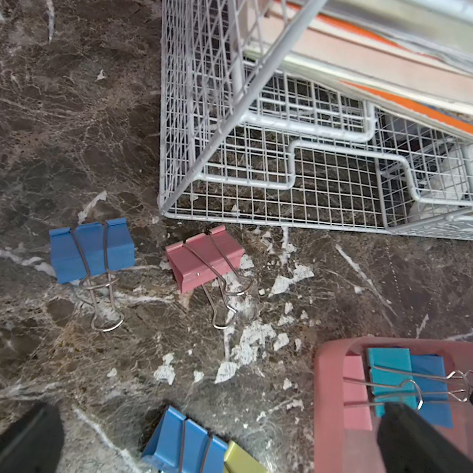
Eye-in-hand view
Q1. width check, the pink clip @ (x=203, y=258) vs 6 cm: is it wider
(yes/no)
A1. No.

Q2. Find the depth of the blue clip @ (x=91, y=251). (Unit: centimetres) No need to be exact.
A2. 21 cm.

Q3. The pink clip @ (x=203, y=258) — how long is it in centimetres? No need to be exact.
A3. 5 cm.

